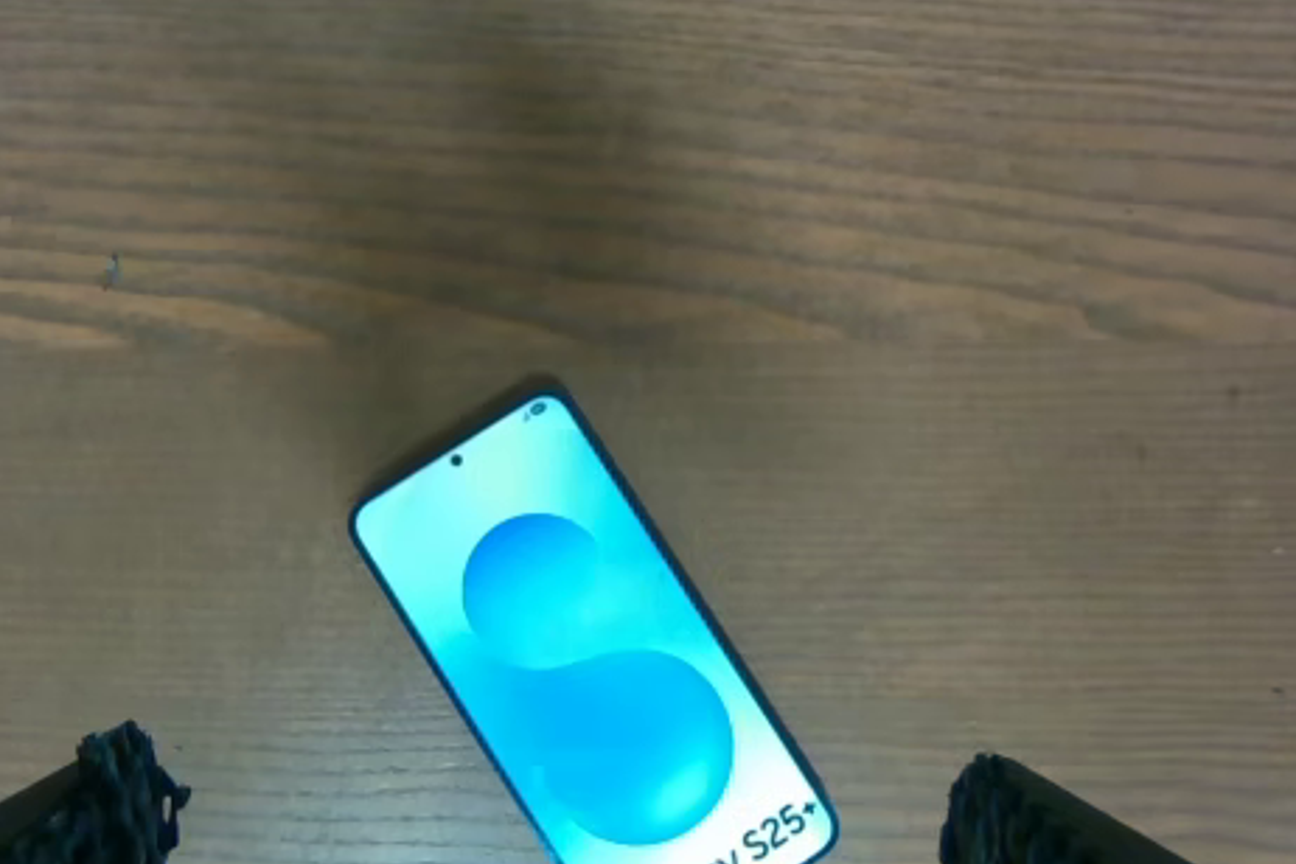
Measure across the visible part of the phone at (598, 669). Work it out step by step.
Physical span ≈ 7.5 cm
Endpoints: (481, 745), (703, 602)
Span in pixels = √((703 − 481)² + (745 − 602)²) = 264 px
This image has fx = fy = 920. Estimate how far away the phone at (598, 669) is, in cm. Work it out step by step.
Distance = focal length × physical span / span in pixels = 920 × 7.5 / 264 = 26.1 cm
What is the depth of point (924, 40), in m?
0.300
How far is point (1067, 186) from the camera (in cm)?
29.6
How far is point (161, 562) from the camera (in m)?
0.266
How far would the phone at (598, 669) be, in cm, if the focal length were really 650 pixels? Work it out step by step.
Distance = focal length × physical span / span in pixels = 650 × 7.5 / 264 = 18.5 cm
